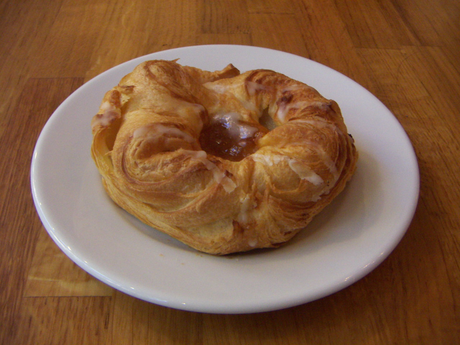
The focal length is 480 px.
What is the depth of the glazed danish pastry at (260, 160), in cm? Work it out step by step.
Edges: (92, 157), (357, 157)
Physical span ≈ 12.4 cm
Span in the image = 357 − 92 = 265 px
Distance from the camera = focal length × physical span ÷ span in the image = 480 × 12.4 ÷ 265 = 22.5 cm
